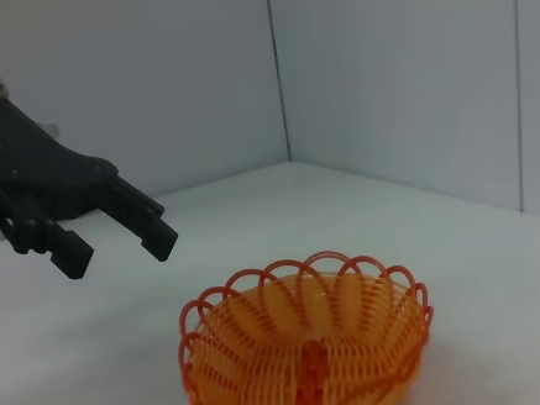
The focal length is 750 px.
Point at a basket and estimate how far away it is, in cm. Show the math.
Location: (299, 361)
Edge pixels: (187, 391), (428, 331)
Size in the image = √((428 - 187)² + (391 - 331)²) = 248 px
Physical size ≈ 12.3 cm
Distance from the camera = focal length × physical size / size in the image = 750 × 12.3 / 248 = 37.2 cm
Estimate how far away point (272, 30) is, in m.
0.91
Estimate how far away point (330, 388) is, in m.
0.39
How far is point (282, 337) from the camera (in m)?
0.42
